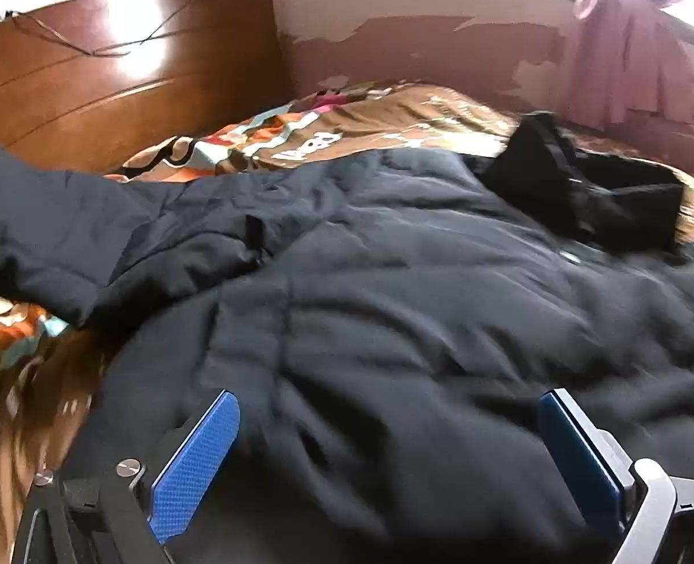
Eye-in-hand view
In terms of depth, which comes first from the camera: point (x=181, y=501) or the black garment at pixel (x=584, y=190)? Use a full sentence. Between point (x=181, y=501) and the black garment at pixel (x=584, y=190), the one that comes first in depth is point (x=181, y=501).
From this vantage point, how far off is point (x=501, y=130)? Use a full sentence. The camera is separated from point (x=501, y=130) by 0.633 metres.
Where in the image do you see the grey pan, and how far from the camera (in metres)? I can't find the grey pan in this picture.
